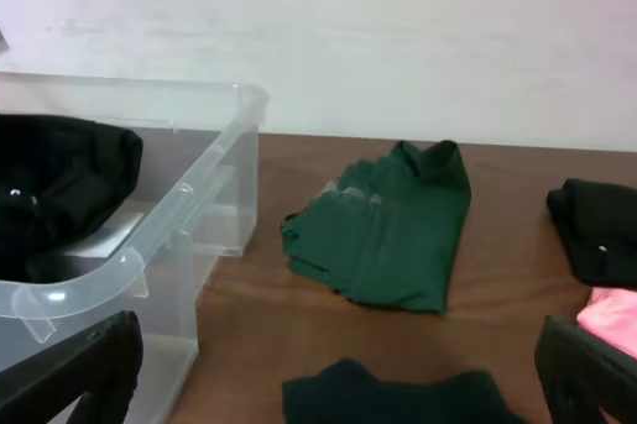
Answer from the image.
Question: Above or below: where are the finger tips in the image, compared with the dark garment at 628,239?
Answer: Below

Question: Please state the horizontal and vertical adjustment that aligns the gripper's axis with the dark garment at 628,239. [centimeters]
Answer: Right 25.1 cm; down 10.3 cm

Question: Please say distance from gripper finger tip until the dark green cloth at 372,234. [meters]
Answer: 0.234 m

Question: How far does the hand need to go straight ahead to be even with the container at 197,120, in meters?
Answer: 0.310 m

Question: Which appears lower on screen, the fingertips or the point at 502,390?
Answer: The point at 502,390

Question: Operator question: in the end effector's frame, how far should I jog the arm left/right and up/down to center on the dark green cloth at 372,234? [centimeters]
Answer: Right 2.7 cm; down 9.0 cm

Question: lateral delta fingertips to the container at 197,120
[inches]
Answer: Left 5.4 in

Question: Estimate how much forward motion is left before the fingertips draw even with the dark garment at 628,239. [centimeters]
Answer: 22.9 cm

